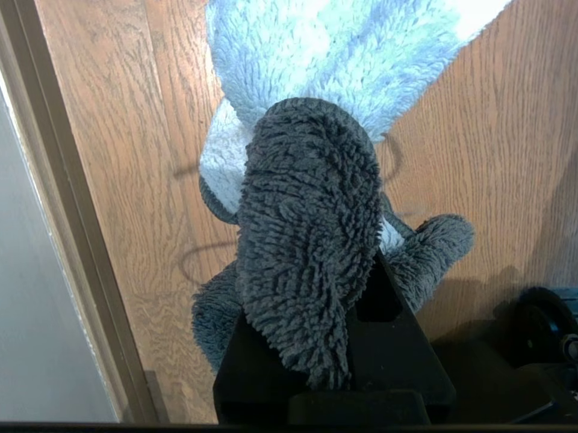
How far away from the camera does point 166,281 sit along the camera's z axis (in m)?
0.57

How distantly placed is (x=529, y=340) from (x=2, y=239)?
631 millimetres

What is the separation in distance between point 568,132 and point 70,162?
61.0 cm

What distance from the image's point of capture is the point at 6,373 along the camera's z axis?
0.39 meters

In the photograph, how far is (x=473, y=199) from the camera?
0.52 meters

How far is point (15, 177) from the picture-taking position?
410 millimetres

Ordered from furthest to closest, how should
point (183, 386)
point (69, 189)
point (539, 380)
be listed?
point (183, 386) → point (69, 189) → point (539, 380)

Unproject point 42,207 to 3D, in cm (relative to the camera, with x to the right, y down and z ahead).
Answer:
(-28.4, -1.1, 44.2)

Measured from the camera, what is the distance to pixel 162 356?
2.048ft

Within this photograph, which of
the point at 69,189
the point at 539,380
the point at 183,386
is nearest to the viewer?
the point at 539,380

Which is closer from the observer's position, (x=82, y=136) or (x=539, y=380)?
(x=539, y=380)

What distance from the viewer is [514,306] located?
579 millimetres

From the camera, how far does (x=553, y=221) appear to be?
0.53 m

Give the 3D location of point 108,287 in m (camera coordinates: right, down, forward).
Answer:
(-0.256, 0.100, 0.546)

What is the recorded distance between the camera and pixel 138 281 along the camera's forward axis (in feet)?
1.87

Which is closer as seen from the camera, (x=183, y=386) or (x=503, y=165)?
(x=503, y=165)

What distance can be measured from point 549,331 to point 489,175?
7.91 inches

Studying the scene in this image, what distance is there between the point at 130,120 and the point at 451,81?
38.8cm

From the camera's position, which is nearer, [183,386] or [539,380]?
[539,380]

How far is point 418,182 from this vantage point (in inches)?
20.15

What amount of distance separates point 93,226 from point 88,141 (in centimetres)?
11.4

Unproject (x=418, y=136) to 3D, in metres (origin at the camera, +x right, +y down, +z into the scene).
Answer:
(0.160, -0.099, 0.489)

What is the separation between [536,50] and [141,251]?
552 mm
